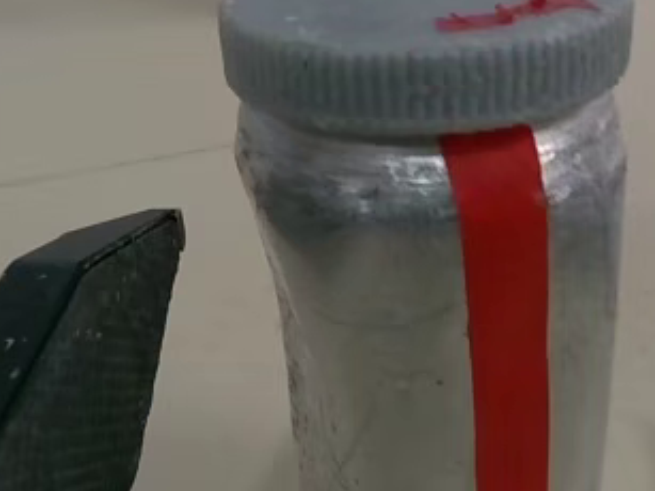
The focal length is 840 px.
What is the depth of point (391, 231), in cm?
8.8
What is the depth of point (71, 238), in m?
0.085
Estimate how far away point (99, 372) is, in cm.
7.5
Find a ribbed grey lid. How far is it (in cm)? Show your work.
Position in the image: (359, 39)
Endpoints: (223, 46), (630, 27)
Size in pixels = √((630 - 223)² + (46 - 27)²) = 407 px
Actual size ≈ 4.5 cm
Depth = focal length × actual size / size in pixels = 840 × 4.5 / 407 = 9.3 cm
